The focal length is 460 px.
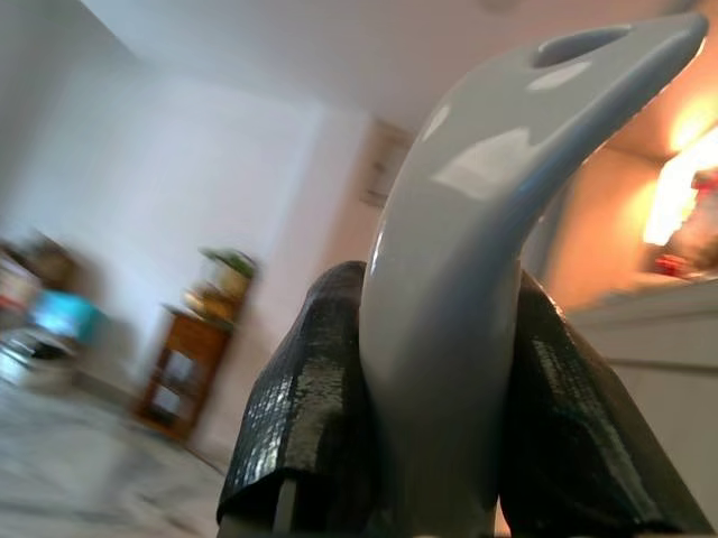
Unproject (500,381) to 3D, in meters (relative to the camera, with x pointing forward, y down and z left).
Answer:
(0.059, 0.016, -0.018)

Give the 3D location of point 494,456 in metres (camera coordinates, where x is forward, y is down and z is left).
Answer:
(0.063, 0.027, -0.019)

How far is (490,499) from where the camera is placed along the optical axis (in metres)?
0.065

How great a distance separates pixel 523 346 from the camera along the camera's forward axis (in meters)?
0.061

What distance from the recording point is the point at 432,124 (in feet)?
0.217

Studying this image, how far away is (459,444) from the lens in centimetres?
6.1

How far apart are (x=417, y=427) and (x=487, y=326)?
17mm

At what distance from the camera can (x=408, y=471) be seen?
0.205 ft

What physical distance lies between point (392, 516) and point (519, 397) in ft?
0.085

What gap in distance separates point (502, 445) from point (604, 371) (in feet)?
0.056

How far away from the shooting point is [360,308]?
0.205 ft

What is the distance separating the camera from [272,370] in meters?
0.063

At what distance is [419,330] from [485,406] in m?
0.015

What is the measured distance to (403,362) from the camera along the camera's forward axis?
56mm

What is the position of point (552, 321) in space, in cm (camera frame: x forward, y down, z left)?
(6.3, 0.8, -2.7)

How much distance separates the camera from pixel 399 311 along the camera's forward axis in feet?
0.184

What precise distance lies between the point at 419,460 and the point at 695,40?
66 millimetres
